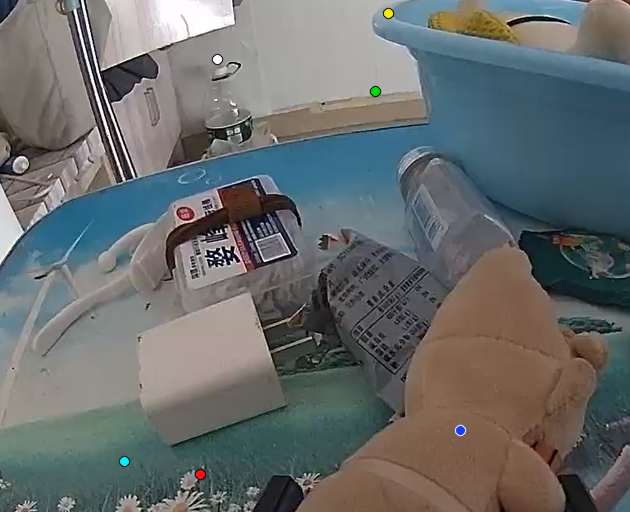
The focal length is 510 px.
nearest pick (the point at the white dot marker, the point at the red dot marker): the point at the red dot marker
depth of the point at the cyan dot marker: 16 centimeters
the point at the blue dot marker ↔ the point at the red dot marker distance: 9 centimeters
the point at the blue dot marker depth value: 10 centimeters
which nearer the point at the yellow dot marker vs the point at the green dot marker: the point at the yellow dot marker
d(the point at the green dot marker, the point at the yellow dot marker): 154 centimeters
